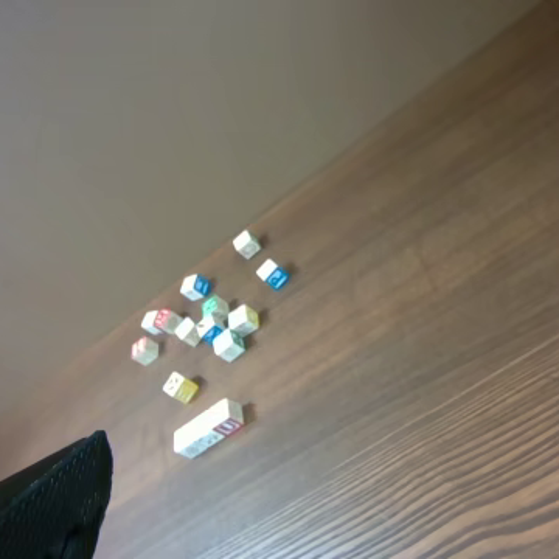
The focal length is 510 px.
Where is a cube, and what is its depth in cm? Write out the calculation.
Location: (218, 424)
Edges: (176, 451), (241, 408)
Apparent size = √((241 − 176)² + (451 − 408)²) = 78 px
Physical size ≈ 10.0 cm
Distance = focal length × physical size ÷ apparent size = 510 × 10.0 ÷ 78 = 65.4 cm
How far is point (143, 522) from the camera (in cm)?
63.6
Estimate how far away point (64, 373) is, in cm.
97.8
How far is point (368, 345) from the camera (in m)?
0.598
